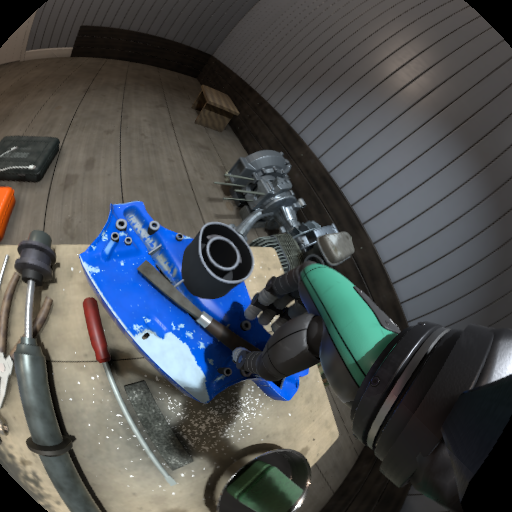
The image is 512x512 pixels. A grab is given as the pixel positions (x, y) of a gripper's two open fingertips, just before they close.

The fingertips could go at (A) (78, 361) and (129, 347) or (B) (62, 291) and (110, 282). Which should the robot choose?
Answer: A

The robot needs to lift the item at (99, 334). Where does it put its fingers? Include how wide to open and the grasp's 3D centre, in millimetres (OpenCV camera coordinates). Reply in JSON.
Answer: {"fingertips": [[101, 382], [120, 375]], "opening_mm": 23, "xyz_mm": [-147, 125, 136]}

